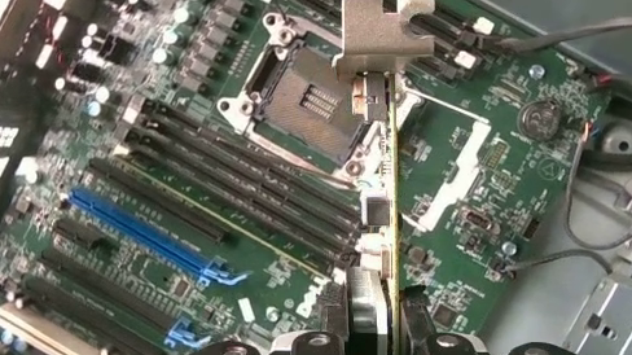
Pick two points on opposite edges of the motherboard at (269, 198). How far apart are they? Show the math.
Real size ≈ 29.3 cm
Endpoints: (42, 82), (489, 311)
Apparent size = √((489 − 42)² + (311 − 82)²) = 502 px
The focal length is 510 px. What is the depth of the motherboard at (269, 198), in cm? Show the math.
Distance from the camera = focal length × real size ÷ apparent size = 510 × 29.3 ÷ 502 = 29.8 cm
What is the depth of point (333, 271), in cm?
28.2
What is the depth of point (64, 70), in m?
0.297
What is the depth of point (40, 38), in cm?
28.7
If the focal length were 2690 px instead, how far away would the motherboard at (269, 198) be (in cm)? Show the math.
Distance from the camera = focal length × real size ÷ apparent size = 2690 × 29.3 ÷ 502 = 157.0 cm
